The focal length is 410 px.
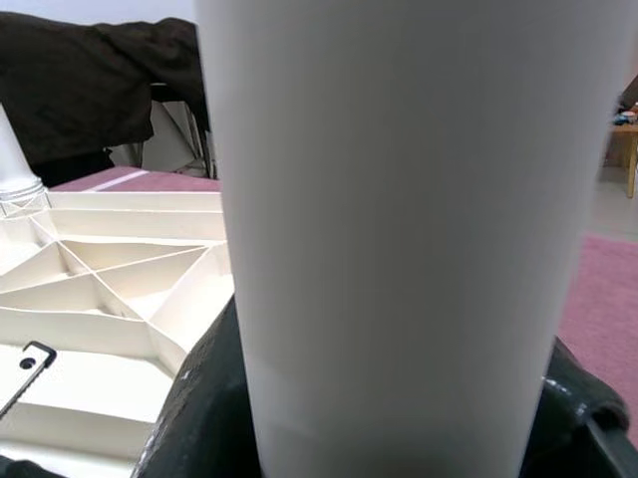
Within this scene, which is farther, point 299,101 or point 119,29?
point 119,29

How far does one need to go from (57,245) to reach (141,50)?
29.05 inches

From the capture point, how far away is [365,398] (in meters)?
0.061

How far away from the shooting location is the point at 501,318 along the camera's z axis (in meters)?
0.058

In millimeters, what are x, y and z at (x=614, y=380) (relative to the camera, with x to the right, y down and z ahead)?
(181, 90, 247)

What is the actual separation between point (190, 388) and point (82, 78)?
1033mm

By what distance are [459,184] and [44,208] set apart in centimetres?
56.3

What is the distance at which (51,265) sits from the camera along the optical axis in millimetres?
359

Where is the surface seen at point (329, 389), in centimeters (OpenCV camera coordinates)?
(0.2, 2.4, 6.1)

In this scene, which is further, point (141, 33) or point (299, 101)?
point (141, 33)

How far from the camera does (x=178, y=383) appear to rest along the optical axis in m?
0.063

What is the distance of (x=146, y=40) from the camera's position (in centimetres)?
93.5

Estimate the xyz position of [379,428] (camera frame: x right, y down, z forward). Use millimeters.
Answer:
(9, 30, 63)

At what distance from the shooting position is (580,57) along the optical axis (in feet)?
0.159

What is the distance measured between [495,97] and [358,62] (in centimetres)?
1.7

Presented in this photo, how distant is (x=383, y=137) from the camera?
5.1 centimetres

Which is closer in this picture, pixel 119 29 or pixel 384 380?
pixel 384 380

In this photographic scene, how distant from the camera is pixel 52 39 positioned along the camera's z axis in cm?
83.8

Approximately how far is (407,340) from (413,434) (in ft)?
0.056

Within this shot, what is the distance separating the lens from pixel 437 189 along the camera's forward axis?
0.052m

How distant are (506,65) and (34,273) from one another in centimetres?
41.1
